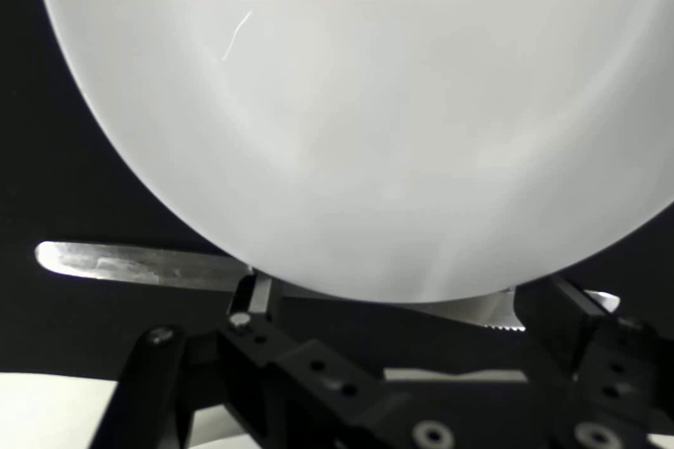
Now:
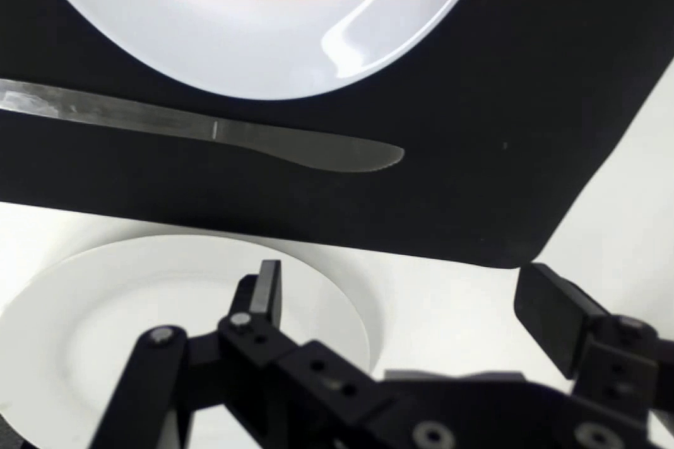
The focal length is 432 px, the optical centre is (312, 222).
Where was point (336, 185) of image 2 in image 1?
[514, 343]
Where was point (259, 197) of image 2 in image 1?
[407, 362]
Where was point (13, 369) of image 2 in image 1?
out of view
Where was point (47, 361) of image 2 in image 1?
out of view
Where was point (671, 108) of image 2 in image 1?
out of view
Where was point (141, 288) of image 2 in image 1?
out of view
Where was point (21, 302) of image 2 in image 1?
out of view
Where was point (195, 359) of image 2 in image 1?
on the gripper
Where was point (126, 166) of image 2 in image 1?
hidden
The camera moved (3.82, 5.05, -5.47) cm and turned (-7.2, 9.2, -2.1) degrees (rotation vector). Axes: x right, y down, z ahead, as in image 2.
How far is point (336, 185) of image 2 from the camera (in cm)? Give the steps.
Match in image 1: (514, 343)
Lens distortion: small
With the camera's turn undone = (514, 343) rotated by (7.2, -9.2, 2.1) degrees = (427, 286)
Shift in y = 286 - 185 = 101 px
Pixels from centre = 286 - 222 = 64 px
Depth = (focal length * move down - pixels from centre * move ahead) / shift = (432 * 5.05 - 64 * (-5.47)) / 101 = (2181.6 - (-350.08)) / 101 = 2531.68 / 101 = 25.1 cm
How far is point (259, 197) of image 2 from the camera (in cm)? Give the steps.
Match in image 1: (407, 362)
Lens distortion: small
With the camera's turn undone = (407, 362) rotated by (7.2, -9.2, 2.1) degrees = (330, 304)
Shift in y = 304 - 197 = 107 px
Pixels from centre = 304 - 222 = 82 px
Depth = (focal length * move down - pixels from centre * move ahead) / shift = (432 * 5.05 - 82 * (-5.47)) / 107 = (2181.6 - (-448.54)) / 107 = 2630.14 / 107 = 24.6 cm
